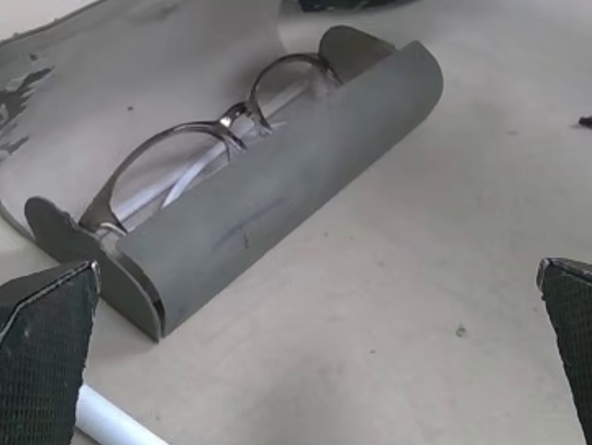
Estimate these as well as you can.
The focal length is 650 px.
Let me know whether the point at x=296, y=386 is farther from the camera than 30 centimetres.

No

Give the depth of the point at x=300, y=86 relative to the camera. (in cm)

About 26.9 centimetres.

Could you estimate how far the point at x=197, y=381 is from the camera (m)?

I'd estimate 0.177 metres.

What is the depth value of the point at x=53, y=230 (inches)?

It's 7.3 inches away.

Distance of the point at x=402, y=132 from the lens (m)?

0.259 metres.

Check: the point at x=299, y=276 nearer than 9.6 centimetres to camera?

No

